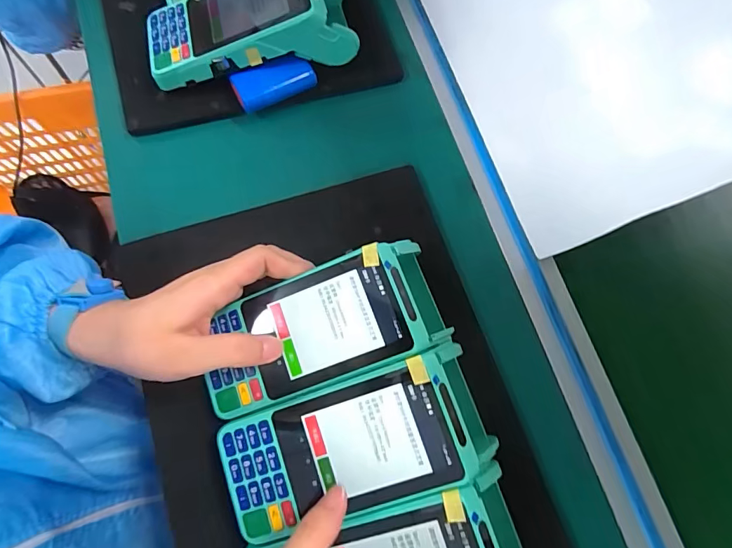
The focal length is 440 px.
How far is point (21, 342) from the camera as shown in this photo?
0.261 metres

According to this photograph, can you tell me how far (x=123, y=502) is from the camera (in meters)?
0.386

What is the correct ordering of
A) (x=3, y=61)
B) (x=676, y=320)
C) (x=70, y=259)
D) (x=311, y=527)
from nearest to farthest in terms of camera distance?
(x=311, y=527) → (x=70, y=259) → (x=676, y=320) → (x=3, y=61)

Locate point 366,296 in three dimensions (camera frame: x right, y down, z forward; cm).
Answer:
(-0.1, 1.4, 28.6)

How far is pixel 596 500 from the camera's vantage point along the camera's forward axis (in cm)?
34.2

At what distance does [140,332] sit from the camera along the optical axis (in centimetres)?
24.1

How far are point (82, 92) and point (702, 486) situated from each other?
4.058 feet

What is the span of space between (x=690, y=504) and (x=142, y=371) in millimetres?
925

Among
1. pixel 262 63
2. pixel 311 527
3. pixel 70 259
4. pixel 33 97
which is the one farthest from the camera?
pixel 33 97

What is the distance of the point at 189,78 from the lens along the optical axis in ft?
1.111

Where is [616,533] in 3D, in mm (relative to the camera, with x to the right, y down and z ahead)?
(173, 180, 334)

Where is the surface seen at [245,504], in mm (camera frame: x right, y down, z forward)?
(-75, 140, 271)

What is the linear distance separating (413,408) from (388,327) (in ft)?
0.163

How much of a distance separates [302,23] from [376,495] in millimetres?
330

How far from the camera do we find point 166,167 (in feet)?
1.160

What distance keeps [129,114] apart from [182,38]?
78mm

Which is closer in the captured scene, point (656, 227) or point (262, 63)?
point (262, 63)

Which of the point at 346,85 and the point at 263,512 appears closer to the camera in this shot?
the point at 263,512

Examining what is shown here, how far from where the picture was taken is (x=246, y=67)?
0.344m

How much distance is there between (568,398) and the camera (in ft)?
1.171

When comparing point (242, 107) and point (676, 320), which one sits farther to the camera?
point (676, 320)

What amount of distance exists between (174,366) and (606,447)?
316mm

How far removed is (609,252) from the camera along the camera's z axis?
2.686 feet
